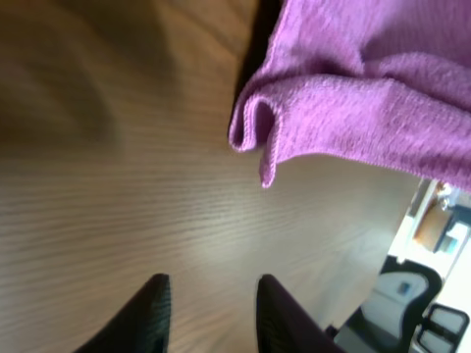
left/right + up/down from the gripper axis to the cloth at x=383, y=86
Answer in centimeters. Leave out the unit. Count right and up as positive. 12.0, 3.2
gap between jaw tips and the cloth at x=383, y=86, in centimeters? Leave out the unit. 19.9
